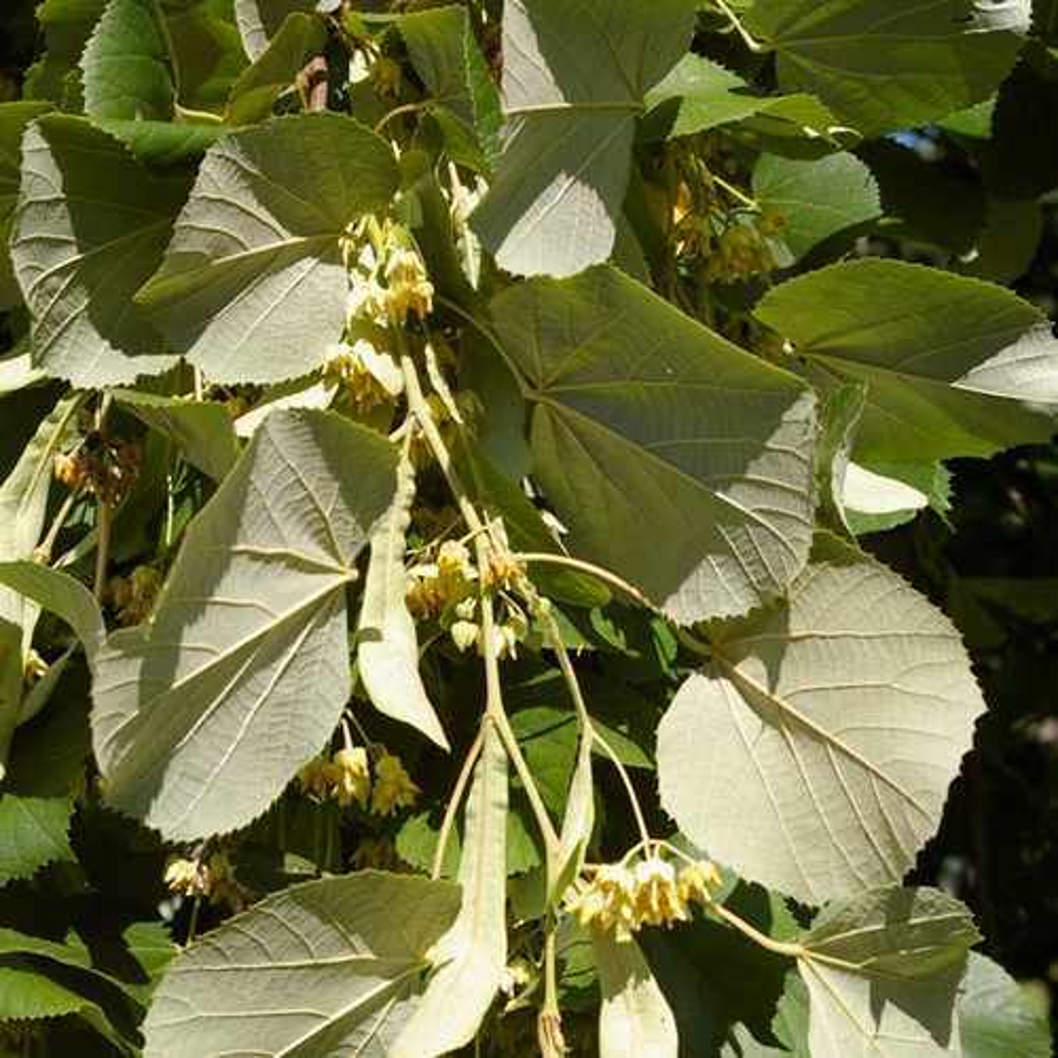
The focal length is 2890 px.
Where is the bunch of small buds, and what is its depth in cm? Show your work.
Pixel: (640, 894)
Edges: (566, 908), (720, 881)
Size in pixels = sqrt((720 - 566)^2 + (908 - 881)^2) = 156 px
True size: about 3.4 cm
Depth = focal length * true size / size in pixels = 2890 * 3.4 / 156 = 63.0 cm
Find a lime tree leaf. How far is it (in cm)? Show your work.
Pixel: (246, 635)
Edges: (153, 826), (343, 420)
Size in pixels = sqrt((343 - 153)^2 + (826 - 420)^2) = 448 px
True size: about 9.8 cm
Depth = focal length * true size / size in pixels = 2890 * 9.8 / 448 = 63.2 cm
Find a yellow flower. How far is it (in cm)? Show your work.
Pixel: (407, 286)
Edges: (403, 250), (407, 320)
Size in pixels = sqrt((407 - 403)^2 + (320 - 250)^2) = 70 px
True size: about 1.6 cm
Depth = focal length * true size / size in pixels = 2890 * 1.6 / 70 = 66.1 cm
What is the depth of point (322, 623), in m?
0.644
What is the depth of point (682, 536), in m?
0.662
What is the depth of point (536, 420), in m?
0.680
